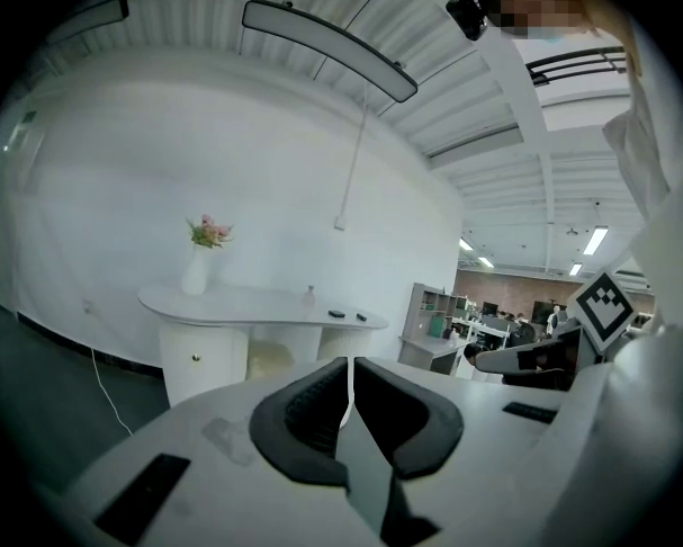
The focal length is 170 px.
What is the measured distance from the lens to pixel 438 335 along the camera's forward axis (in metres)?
1.80

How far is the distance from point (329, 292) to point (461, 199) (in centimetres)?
240.8

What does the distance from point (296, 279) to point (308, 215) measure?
1.465 feet

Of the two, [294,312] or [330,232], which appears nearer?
[294,312]

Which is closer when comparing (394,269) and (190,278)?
(190,278)

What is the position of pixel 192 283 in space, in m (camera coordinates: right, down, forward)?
(-0.567, 0.035, 0.533)

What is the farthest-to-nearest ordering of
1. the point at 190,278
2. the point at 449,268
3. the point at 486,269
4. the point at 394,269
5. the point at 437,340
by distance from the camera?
the point at 486,269, the point at 449,268, the point at 437,340, the point at 394,269, the point at 190,278

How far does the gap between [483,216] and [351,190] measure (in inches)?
108.38

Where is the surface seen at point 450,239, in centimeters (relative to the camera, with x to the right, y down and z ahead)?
(143.2, -45.7, 198.1)

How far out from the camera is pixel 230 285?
0.89m

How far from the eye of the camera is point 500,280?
155.16 inches

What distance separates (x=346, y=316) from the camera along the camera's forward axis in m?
0.84

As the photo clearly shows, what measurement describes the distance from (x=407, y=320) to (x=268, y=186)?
5.625ft

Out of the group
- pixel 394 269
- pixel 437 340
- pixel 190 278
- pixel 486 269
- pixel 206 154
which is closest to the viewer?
pixel 190 278

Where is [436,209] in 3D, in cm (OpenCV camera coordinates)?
(110.9, -75.6, 177.9)

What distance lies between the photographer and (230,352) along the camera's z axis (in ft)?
1.77

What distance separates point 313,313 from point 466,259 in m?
4.59

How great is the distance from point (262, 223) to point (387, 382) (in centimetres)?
111.4

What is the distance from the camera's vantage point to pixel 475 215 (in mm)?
2498

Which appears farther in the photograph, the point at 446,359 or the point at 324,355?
the point at 446,359

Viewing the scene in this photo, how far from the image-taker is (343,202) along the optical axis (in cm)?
123.0

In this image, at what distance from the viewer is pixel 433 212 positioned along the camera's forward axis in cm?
176.1

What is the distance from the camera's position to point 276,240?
3.422ft
